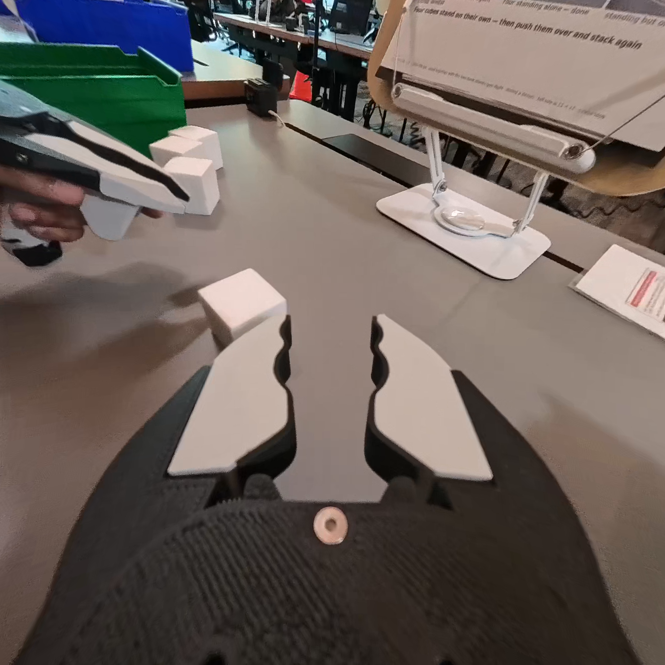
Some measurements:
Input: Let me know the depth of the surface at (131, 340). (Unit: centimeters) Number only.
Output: 23.5
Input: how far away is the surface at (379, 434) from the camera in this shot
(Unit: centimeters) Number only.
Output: 7.2
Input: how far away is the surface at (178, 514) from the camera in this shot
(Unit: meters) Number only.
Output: 0.055
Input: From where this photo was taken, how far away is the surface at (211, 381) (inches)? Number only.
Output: 3.4
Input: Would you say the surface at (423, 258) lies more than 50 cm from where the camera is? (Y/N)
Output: N
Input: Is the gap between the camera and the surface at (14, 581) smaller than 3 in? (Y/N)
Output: N
